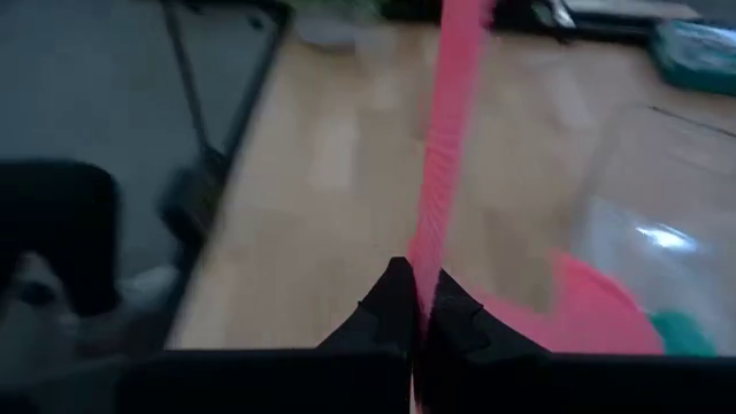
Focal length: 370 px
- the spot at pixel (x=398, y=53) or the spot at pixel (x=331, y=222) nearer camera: the spot at pixel (x=331, y=222)
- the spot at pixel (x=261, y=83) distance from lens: 465 millimetres
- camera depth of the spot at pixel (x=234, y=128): 412 millimetres
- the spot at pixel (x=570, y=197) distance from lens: 391 millimetres
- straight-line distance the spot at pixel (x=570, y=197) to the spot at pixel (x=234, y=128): 370 millimetres
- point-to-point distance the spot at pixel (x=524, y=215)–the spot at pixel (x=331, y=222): 190 millimetres
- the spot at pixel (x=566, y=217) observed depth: 373 millimetres
